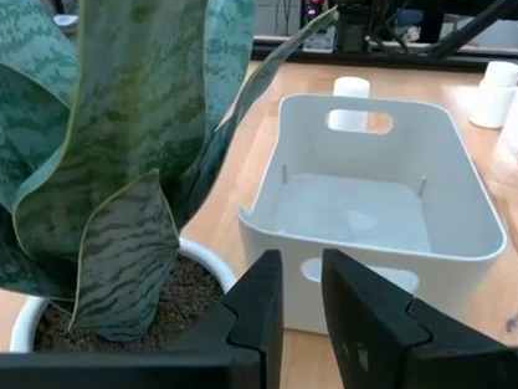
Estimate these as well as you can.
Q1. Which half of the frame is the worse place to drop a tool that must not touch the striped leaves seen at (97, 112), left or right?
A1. Left

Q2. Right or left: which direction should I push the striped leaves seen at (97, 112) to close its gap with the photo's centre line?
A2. Right

